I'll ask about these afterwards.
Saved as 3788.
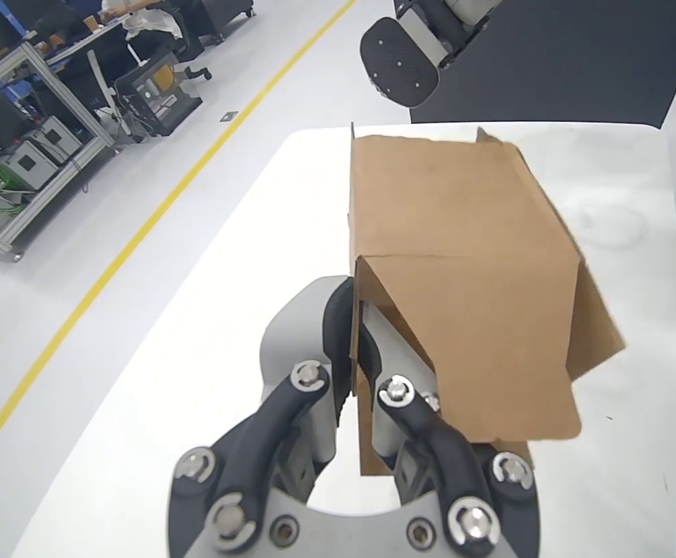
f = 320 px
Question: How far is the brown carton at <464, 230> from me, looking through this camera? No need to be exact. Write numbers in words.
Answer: Five inches

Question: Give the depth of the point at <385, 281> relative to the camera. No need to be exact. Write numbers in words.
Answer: Four inches

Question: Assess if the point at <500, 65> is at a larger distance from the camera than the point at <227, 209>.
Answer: No

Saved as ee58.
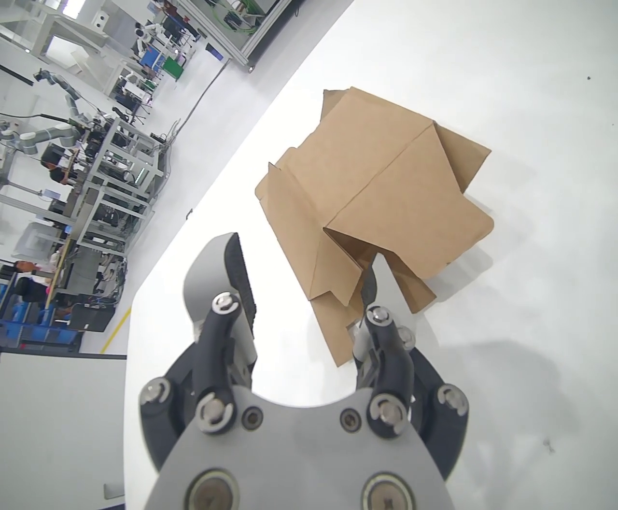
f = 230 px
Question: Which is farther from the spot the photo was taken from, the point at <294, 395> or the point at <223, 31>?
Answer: The point at <223, 31>

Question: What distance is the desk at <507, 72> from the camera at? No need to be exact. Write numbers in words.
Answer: Six inches

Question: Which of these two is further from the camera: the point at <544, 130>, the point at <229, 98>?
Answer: The point at <229, 98>

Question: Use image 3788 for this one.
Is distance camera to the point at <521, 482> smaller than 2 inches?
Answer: No

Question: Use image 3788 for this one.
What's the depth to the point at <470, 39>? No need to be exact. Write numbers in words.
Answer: Nine inches

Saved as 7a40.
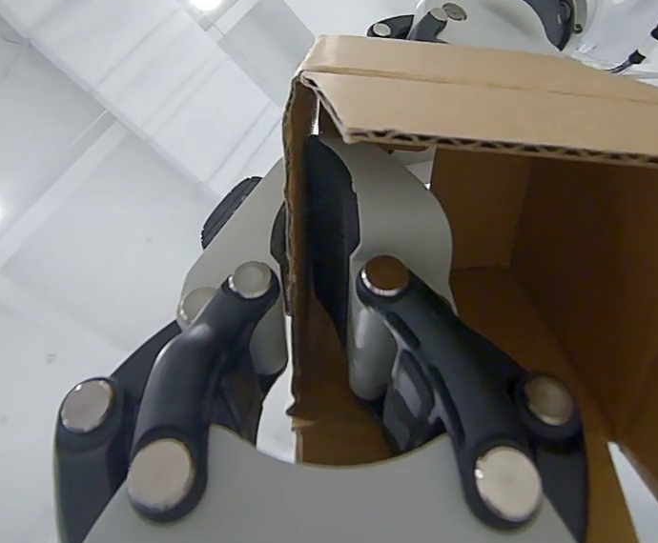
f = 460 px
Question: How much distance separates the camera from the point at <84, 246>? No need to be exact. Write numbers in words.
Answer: One hundred twenty-six inches

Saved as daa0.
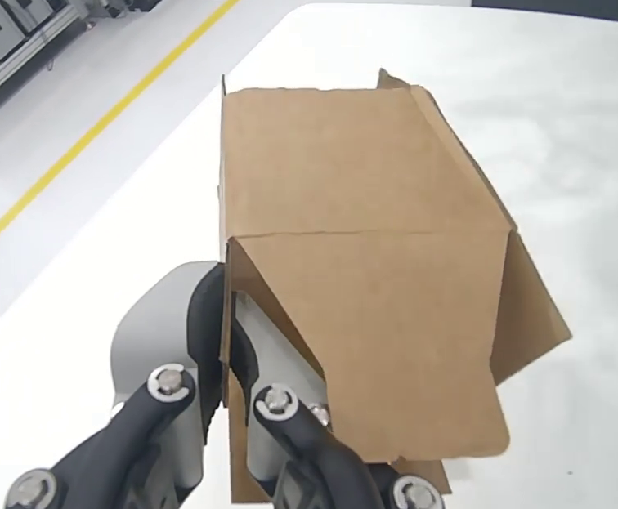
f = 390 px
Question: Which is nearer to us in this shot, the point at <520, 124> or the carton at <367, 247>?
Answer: The carton at <367, 247>

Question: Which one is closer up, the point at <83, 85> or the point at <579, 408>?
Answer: The point at <579, 408>

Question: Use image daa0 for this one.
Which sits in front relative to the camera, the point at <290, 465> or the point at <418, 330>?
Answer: The point at <290, 465>

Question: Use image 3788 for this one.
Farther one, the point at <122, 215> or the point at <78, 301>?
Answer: The point at <122, 215>

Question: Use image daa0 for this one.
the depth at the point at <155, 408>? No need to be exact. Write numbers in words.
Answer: Three inches

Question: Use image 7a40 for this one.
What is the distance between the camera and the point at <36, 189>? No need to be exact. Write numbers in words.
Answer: One hundred eighteen inches

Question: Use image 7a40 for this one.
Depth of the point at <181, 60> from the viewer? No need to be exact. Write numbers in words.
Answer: One hundred twenty-one inches

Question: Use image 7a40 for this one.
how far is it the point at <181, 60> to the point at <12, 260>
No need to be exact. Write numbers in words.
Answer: Sixty-seven inches

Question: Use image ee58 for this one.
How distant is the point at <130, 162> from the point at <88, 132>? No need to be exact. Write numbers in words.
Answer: Twenty-three inches

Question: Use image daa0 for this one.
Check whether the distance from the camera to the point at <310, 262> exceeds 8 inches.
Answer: No

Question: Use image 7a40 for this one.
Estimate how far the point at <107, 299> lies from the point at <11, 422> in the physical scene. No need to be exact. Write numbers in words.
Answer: Thirty-six inches

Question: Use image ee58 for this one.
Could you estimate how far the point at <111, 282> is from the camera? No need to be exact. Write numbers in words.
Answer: One hundred thirty-three inches

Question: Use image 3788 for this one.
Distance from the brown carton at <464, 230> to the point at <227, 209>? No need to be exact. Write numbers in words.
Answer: Seventy-one inches

